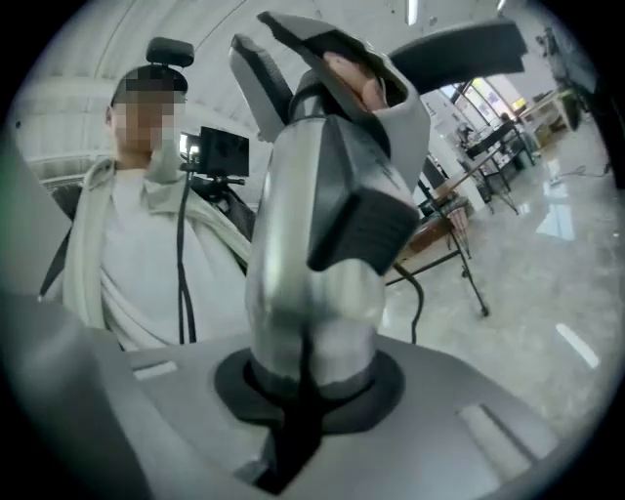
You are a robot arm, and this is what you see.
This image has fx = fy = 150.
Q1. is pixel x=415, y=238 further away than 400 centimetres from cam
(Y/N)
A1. N

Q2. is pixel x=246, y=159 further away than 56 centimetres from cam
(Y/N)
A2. N

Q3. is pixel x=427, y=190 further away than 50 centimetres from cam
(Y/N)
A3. Y

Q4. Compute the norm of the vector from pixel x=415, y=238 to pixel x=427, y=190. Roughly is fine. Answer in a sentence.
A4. A string stretched from pixel x=415, y=238 to pixel x=427, y=190 would measure 146 centimetres.

